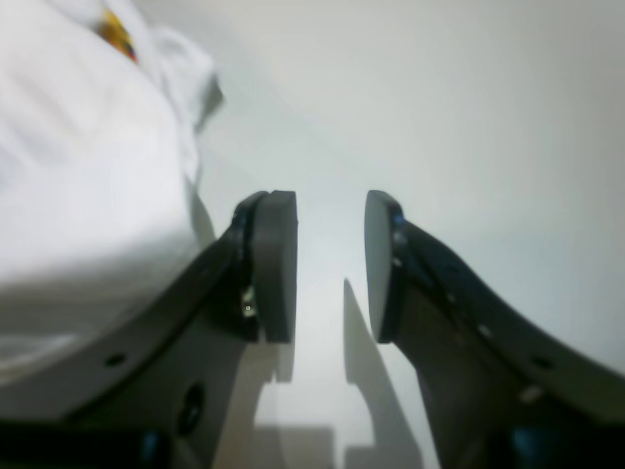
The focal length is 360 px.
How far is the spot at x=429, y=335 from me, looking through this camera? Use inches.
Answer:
Around 3.0 inches.
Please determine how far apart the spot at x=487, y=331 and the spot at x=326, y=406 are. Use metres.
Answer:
Around 0.130 metres.
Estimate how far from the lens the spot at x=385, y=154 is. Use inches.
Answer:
Around 8.5 inches.
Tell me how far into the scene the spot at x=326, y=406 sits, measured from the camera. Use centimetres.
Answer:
Around 16.9 centimetres.
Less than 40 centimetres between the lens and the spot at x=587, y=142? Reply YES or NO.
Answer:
YES.
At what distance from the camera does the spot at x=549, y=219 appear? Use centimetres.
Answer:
Around 19.7 centimetres.
